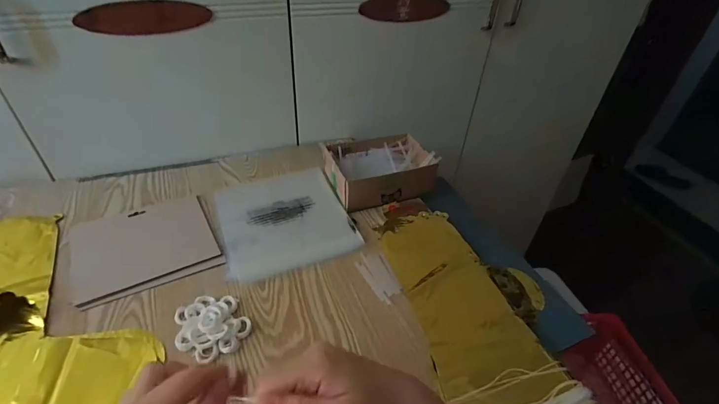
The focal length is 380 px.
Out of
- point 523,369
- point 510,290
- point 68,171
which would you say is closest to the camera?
point 523,369

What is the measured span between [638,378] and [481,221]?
0.51 m

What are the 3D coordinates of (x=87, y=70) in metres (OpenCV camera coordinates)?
(-0.457, -0.221, 0.632)

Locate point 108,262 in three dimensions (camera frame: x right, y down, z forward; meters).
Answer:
(-0.375, 0.090, 0.563)

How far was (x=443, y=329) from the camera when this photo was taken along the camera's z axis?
0.51 m

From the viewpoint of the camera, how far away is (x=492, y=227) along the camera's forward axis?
1.11 meters

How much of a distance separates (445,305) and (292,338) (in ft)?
0.71

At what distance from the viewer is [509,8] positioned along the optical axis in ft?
2.71

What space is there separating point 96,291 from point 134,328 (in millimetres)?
96

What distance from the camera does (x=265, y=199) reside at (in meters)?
0.69

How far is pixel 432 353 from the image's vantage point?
0.48 meters

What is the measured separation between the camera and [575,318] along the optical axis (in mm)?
585

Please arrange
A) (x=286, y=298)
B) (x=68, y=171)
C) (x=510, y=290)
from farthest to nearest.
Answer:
(x=68, y=171), (x=510, y=290), (x=286, y=298)

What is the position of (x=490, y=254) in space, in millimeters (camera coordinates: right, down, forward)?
(397, 159, 1139)

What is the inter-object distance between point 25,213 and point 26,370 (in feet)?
1.06

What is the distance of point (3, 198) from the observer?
65.6 centimetres

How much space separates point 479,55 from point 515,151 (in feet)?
0.92

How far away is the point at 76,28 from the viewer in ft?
1.93

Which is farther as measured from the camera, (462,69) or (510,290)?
(462,69)

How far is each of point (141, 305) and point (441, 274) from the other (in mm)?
426

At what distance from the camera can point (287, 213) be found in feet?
2.17

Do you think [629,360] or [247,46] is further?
[629,360]

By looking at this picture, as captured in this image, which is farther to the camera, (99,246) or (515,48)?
(515,48)
